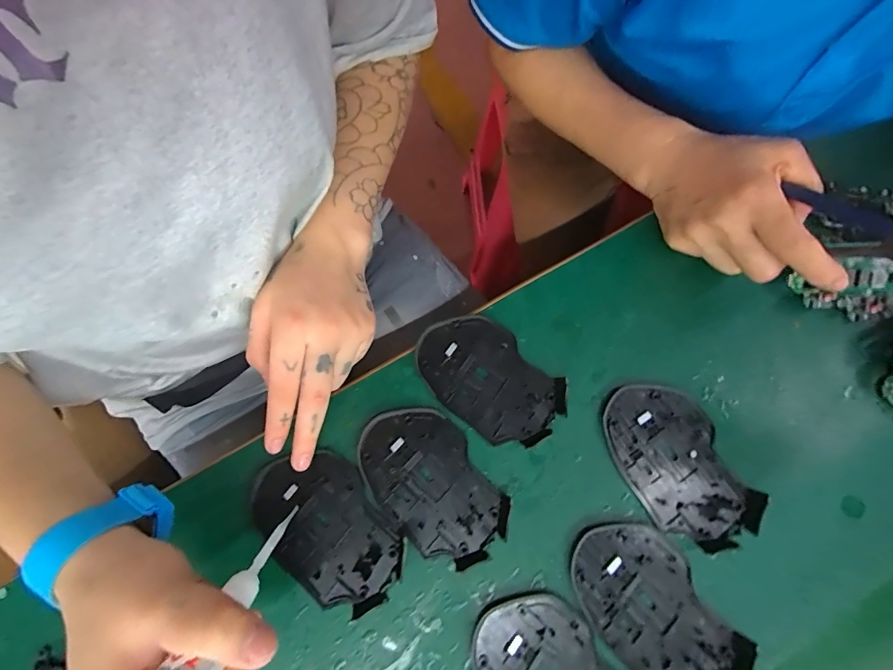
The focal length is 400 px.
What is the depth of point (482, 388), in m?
0.294
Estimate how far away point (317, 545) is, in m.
0.260
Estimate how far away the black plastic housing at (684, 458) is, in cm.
28.0
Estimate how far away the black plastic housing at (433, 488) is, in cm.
27.9
